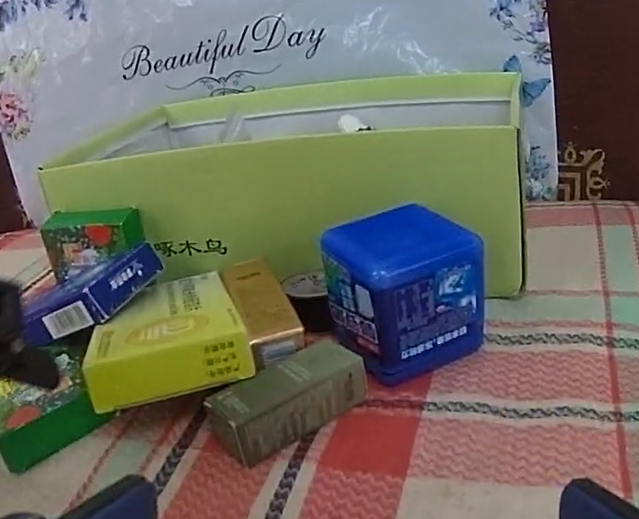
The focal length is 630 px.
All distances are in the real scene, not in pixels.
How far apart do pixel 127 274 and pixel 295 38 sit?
230mm

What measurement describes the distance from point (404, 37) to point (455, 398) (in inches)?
10.69

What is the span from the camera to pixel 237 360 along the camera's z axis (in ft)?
0.790

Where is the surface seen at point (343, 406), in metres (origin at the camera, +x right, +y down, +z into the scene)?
(0.010, 0.059, 0.250)

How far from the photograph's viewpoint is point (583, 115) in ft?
1.332

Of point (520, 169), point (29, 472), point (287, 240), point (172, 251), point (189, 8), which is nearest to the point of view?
point (29, 472)

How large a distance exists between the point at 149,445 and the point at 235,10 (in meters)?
0.327

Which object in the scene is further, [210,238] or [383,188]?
[210,238]

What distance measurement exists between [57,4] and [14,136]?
0.136m

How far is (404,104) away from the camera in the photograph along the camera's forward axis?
1.411 feet

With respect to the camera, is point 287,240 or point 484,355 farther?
point 287,240

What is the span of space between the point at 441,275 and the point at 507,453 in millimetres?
75

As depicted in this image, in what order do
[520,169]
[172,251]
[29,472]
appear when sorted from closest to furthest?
[29,472] → [520,169] → [172,251]

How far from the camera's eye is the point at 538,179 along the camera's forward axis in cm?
43.1

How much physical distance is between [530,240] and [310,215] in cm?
13.8

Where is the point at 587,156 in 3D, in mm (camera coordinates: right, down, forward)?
(187, -76, 415)

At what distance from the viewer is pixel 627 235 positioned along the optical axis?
34.8 cm

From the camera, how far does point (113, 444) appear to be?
0.253 metres

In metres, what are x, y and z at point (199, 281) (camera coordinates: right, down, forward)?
(-0.062, 0.011, 0.321)

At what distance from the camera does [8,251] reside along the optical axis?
516 millimetres

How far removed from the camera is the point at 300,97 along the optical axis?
0.452 m

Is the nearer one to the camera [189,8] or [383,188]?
[383,188]

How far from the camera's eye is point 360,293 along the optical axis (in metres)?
0.253
